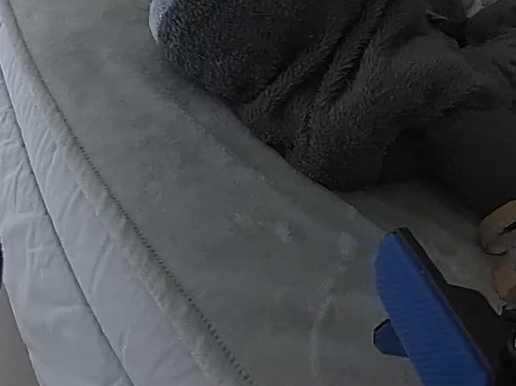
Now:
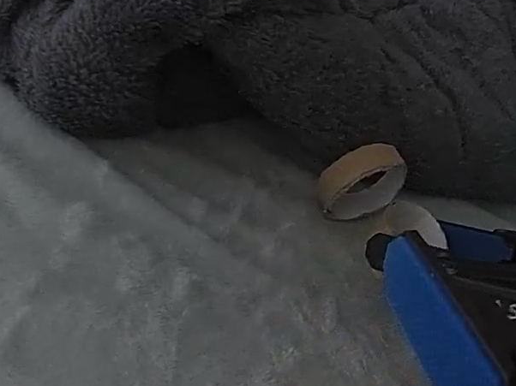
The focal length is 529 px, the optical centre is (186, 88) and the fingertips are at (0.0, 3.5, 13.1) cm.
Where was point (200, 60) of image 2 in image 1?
[413, 137]
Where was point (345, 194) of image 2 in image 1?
[496, 235]
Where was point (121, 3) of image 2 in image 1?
[384, 99]
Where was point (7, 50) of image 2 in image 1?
[282, 123]
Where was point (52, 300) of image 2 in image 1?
[343, 294]
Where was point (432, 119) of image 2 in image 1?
out of view
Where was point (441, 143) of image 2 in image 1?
out of view
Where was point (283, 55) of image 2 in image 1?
[468, 136]
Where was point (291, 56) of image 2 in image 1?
[472, 137]
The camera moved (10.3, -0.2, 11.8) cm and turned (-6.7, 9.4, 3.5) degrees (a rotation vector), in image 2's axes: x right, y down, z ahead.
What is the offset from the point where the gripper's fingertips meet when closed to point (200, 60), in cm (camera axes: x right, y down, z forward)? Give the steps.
In image 1: (413, 137)
Lens distortion: too large to triangulate
Depth ≈ 28.0 cm
Right of the camera = (x − centre x) × depth ÷ focal length = (200 − 186) × 28.0 ÷ 529 = 0.7 cm
Down from the camera = (y − centre y) × depth ÷ focal length = (60 − 88) × 28.0 ÷ 529 = -1.5 cm
From the fingertips = (right, down, depth) − fingertips = (0.7, -1.5, 28.0) − (0.0, 3.5, 13.1) = (0.7, -5.0, 14.9) cm
Between the fingers? no
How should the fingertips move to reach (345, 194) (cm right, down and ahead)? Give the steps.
In image 1: (496, 235)
Lens distortion: too large to triangulate
Depth ≈ 30.8 cm
Right of the camera ≈ 9.7 cm
Down from the camera ≈ 6.5 cm
From the fingertips = (right, down, depth) − fingertips = (9.7, 6.5, 30.8) − (0.0, 3.5, 13.1) = (9.7, 3.0, 17.7) cm
Between the fingers? no
